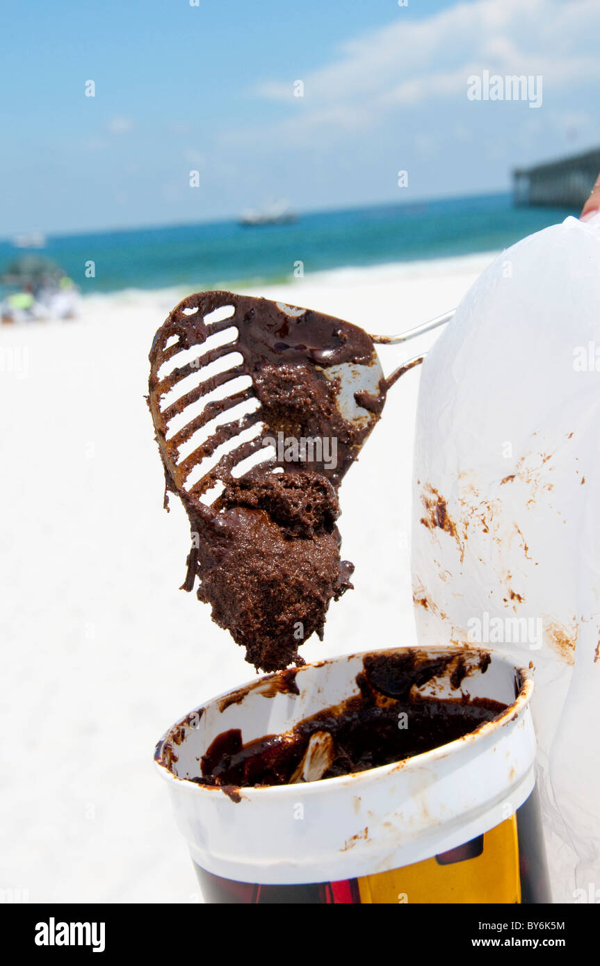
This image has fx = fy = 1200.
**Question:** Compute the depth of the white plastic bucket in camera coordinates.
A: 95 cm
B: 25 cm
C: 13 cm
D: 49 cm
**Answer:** D: 49 cm

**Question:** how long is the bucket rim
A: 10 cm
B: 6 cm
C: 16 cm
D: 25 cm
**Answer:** C: 16 cm

